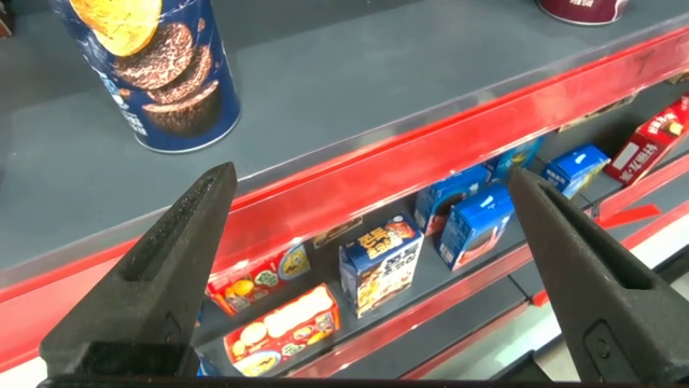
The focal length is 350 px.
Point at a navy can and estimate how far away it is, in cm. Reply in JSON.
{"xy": [149, 41], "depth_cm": 15.9}
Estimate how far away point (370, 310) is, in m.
0.565
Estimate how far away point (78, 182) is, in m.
0.198
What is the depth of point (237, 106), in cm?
22.4
